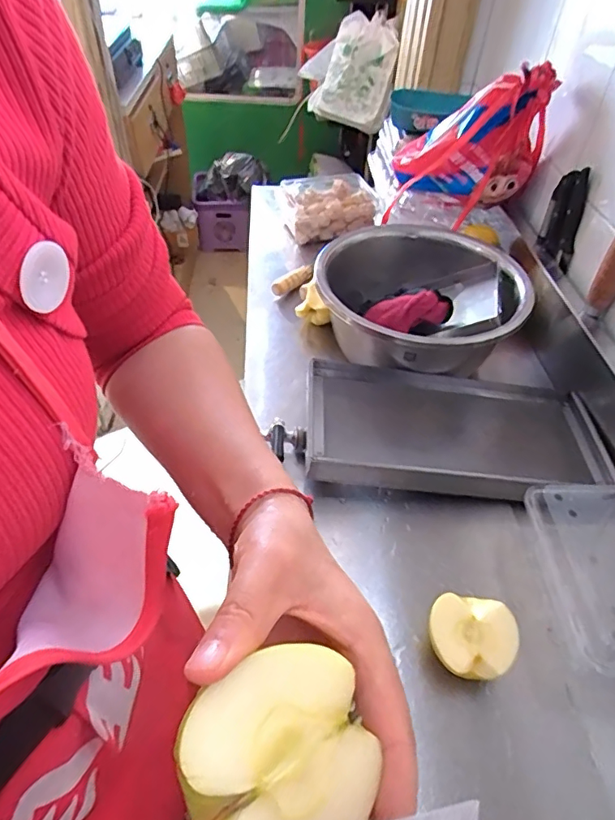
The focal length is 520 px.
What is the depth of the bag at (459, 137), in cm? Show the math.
Endpoints: (383, 214), (556, 90)
Real size: about 32.8 cm
Size in the image = sqrt((556 - 383)^2 + (214 - 90)^2) = 213 px
Distance = focal length * real size / size in the image = 520 * 32.8 / 213 = 80.1 cm
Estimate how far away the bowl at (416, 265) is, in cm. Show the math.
Endpoints: (312, 277), (535, 305)
Real size: about 30.8 cm
Size in the image = sqrt((535 - 312)^2 + (305 - 277)^2) = 225 px
Distance = focal length * real size / size in the image = 520 * 30.8 / 225 = 71.2 cm
